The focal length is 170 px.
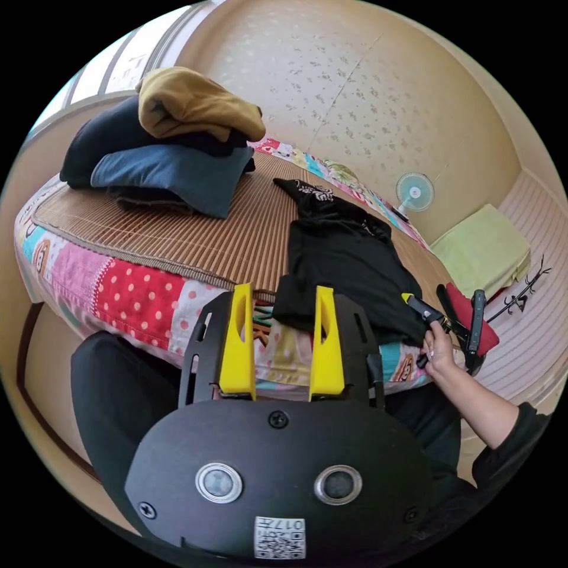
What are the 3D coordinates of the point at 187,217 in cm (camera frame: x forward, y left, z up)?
(26.0, 18.1, 13.1)

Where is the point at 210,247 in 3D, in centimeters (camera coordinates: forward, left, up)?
(23.6, 11.4, 6.4)

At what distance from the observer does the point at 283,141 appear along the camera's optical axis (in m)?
1.254

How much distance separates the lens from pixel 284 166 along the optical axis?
720mm

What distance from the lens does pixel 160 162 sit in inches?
7.28

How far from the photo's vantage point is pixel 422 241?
1.206 meters

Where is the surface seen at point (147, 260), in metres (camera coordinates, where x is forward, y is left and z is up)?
(0.183, 0.192, 0.040)

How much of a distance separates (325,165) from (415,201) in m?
0.974

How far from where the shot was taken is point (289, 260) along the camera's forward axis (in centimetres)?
29.1

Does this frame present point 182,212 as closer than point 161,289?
No

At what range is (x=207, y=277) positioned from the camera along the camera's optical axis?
0.668 feet

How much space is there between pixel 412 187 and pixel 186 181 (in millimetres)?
1904

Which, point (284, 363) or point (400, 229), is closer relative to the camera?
point (284, 363)

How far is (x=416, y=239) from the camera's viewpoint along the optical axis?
42.97 inches

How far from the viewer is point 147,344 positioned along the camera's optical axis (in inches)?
6.51

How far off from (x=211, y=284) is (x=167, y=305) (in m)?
0.063

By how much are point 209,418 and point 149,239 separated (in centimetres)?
27.6

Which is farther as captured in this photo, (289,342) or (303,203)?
(303,203)

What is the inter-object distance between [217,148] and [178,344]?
364 mm

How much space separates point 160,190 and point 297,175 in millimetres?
675

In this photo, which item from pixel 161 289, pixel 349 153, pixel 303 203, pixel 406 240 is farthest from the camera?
pixel 349 153

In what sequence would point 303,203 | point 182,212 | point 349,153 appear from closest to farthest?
point 182,212, point 303,203, point 349,153

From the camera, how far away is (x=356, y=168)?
137.4cm
